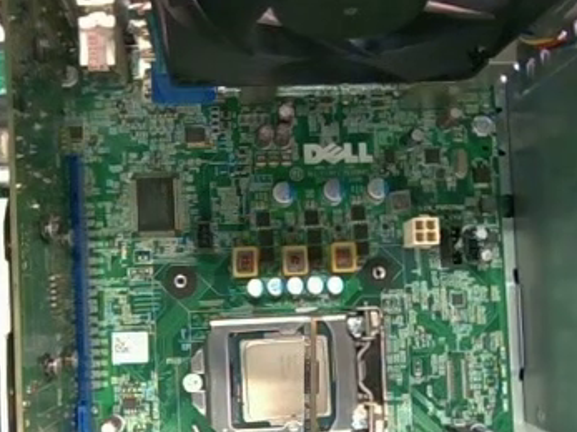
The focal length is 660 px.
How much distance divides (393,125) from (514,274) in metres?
0.08

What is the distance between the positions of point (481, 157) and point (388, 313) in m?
0.07

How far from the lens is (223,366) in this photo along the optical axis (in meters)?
0.24

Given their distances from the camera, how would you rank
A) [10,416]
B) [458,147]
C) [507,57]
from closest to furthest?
1. [10,416]
2. [507,57]
3. [458,147]

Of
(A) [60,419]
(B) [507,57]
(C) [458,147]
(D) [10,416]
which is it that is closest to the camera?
(D) [10,416]

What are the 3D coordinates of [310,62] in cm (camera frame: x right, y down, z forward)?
(0.6, -4.6, 20.7)

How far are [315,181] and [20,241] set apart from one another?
0.384 ft

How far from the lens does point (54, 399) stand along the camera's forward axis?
194mm

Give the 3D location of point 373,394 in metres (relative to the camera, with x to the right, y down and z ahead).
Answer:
(0.032, 0.067, 0.243)

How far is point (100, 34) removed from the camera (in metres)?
0.23

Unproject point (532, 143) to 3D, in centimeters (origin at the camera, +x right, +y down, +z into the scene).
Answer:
(9.2, -2.7, 25.5)

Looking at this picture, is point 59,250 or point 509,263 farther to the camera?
point 509,263

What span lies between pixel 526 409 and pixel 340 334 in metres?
0.08

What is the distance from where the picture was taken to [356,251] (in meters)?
0.25

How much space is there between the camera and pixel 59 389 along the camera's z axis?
20.1cm

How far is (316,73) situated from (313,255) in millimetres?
71

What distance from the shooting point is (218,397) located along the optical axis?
235 mm

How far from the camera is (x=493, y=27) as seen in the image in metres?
0.18

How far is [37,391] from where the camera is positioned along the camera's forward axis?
6.97 inches

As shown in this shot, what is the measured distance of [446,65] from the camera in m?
0.20

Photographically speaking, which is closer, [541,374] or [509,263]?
[541,374]

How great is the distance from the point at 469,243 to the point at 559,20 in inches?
3.23

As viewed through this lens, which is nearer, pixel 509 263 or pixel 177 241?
pixel 177 241
